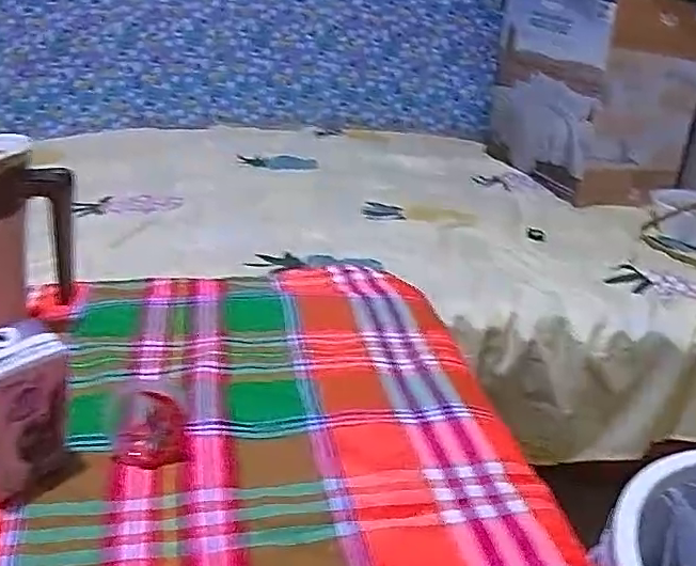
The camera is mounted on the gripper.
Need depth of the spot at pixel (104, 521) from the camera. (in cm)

27.4 cm.

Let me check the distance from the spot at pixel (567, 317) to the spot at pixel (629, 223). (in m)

0.591 m.

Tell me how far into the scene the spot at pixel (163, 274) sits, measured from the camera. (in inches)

29.6 in.

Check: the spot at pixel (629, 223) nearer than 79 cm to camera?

No.

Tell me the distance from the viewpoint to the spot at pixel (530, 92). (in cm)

143.3 cm.

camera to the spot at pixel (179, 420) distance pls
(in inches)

12.3 in.

